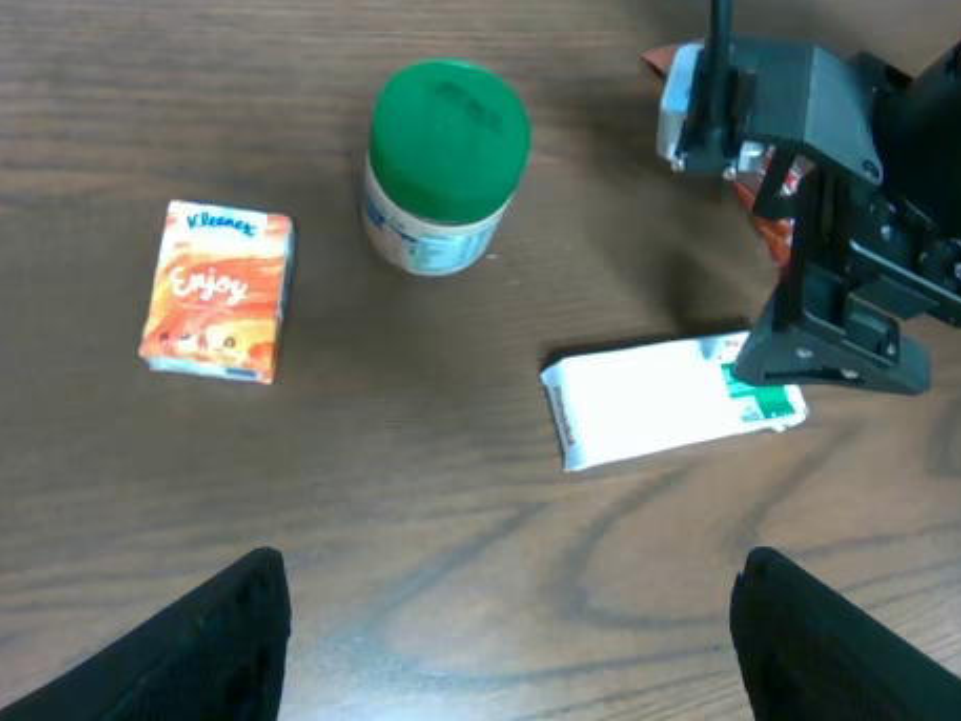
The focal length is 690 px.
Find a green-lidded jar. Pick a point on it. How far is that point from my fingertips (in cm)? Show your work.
Where the fingertips would meet: at (501, 586), depth ≈ 9.5 cm
Green-lidded jar: at (448, 150), depth ≈ 27.5 cm
Ahead = object depth - fingertip depth = 27.5 - 9.5 = 18.0 cm
Right of the fingertips ≈ -2.3 cm
Down from the fingertips ≈ -11.2 cm
Distance = √(ahead² + right² + down²) = √(18.0² + (-2.3)² + (-11.2)²) = 21.3 cm
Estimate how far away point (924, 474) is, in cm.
37.9
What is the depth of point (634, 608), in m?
0.32
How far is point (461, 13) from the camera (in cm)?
40.3
